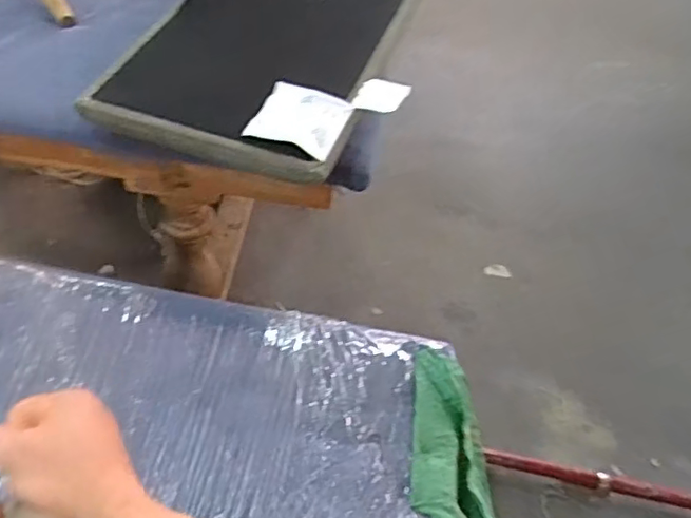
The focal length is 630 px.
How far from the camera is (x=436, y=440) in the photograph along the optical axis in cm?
83.7

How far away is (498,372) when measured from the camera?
1.693 metres

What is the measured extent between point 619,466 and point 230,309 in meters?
1.096

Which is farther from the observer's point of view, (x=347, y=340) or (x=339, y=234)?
(x=339, y=234)

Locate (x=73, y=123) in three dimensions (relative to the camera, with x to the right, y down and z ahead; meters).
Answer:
(-0.458, -0.229, 0.987)

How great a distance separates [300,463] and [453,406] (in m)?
0.219

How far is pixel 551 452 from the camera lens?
1654 mm

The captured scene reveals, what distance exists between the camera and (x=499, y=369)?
5.544 ft

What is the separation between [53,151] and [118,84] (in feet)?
0.624

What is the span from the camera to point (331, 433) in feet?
2.670

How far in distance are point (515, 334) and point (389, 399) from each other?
0.915 m

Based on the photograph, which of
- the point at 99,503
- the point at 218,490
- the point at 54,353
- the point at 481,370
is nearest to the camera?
the point at 99,503

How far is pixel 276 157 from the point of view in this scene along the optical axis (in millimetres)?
867

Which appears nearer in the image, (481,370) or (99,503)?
(99,503)

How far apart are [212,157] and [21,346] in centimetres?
39.2

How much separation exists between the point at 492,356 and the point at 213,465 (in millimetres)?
1070

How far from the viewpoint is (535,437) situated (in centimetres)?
166.9

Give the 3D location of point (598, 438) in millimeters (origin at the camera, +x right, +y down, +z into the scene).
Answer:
(558, 412, 1615)

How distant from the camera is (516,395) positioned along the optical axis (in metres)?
1.678

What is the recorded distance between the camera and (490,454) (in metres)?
1.476

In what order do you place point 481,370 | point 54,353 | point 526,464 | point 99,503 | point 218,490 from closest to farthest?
1. point 99,503
2. point 218,490
3. point 54,353
4. point 526,464
5. point 481,370

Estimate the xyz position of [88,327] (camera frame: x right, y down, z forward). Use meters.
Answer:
(-0.375, 0.101, 0.862)

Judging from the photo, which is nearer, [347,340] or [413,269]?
[347,340]
